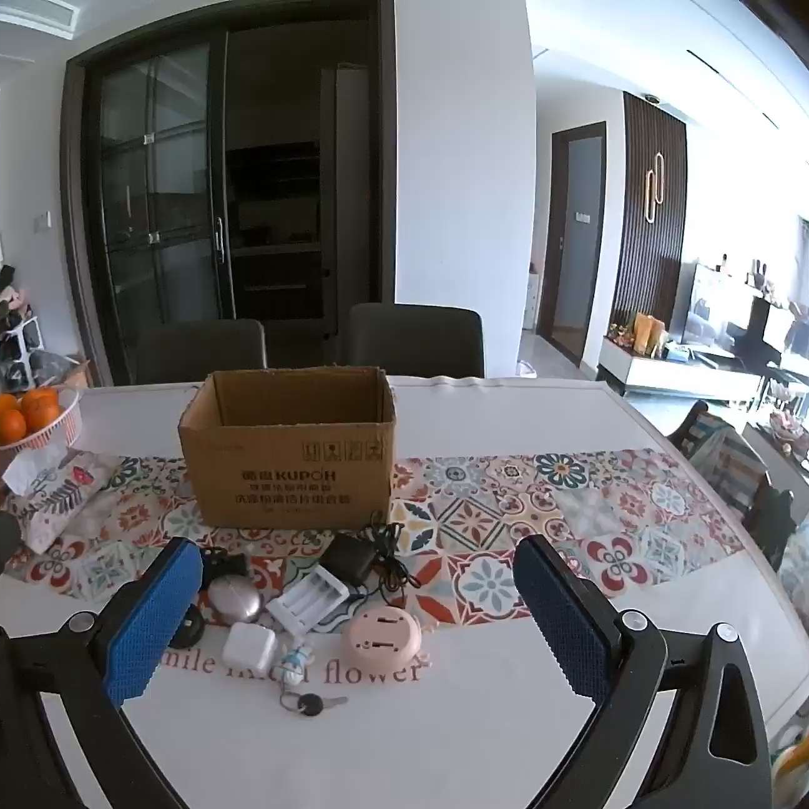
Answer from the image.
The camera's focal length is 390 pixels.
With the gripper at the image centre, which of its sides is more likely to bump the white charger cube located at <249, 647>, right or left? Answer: Left
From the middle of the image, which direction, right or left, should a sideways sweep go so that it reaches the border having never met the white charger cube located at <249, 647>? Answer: Right
